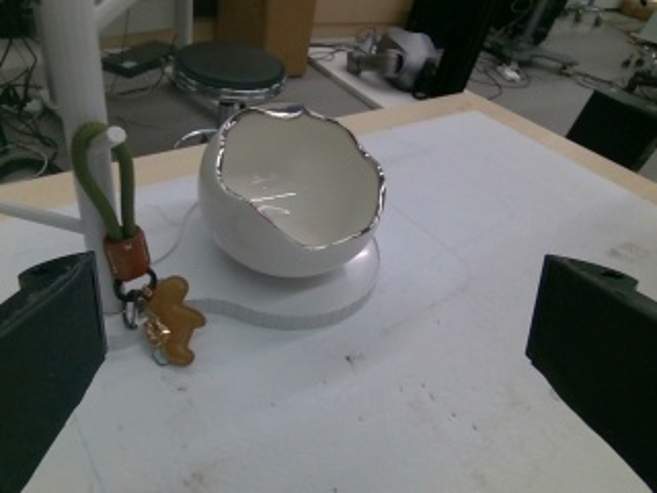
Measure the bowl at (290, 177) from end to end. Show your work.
Physical size ≈ 13.4 cm
Endpoints: (200, 191), (384, 191)
Apparent size = 384 − 200 = 184 px
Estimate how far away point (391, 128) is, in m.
0.601
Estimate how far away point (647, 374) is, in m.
0.066
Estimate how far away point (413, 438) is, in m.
0.272
